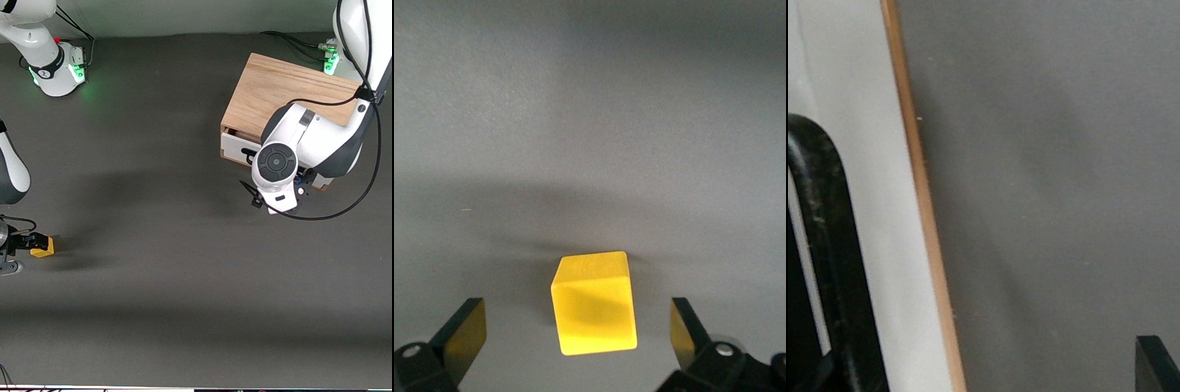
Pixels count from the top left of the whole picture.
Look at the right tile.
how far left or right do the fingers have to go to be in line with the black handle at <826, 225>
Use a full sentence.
Lining my fingers up with the black handle at <826, 225> takes a sideways move of 39 mm left.

